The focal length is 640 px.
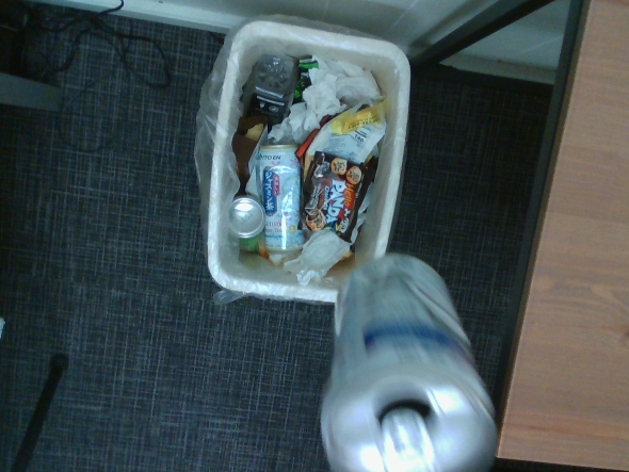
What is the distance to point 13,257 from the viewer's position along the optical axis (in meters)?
1.06

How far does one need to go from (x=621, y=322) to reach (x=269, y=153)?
1.760 feet

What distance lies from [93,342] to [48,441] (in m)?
0.19

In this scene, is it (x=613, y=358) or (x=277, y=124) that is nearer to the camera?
(x=613, y=358)

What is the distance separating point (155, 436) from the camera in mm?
1138

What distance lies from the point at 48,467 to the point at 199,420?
26.9 centimetres

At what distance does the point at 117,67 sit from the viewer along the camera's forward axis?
3.370 ft

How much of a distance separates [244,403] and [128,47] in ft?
2.05

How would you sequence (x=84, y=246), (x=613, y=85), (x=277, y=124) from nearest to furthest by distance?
(x=613, y=85)
(x=277, y=124)
(x=84, y=246)

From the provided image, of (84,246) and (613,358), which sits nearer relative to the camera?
(613,358)

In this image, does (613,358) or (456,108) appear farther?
(456,108)

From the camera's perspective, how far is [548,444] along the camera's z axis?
460 millimetres

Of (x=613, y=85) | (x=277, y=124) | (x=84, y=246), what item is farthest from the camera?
(x=84, y=246)

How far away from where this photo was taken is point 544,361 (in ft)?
1.47

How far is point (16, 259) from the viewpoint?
3.493 ft

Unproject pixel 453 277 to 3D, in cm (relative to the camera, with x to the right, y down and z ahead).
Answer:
(24.6, 7.4, 114.3)

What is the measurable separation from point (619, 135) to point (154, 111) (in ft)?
2.55

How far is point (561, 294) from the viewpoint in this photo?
1.449 feet

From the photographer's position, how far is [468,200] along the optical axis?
3.681ft

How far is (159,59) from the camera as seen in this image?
1.03 meters

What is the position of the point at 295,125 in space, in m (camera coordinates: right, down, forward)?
(-0.025, -0.151, 0.879)

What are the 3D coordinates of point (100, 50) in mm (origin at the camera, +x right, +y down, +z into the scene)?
(-333, -289, 1021)

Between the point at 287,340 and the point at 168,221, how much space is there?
0.945ft
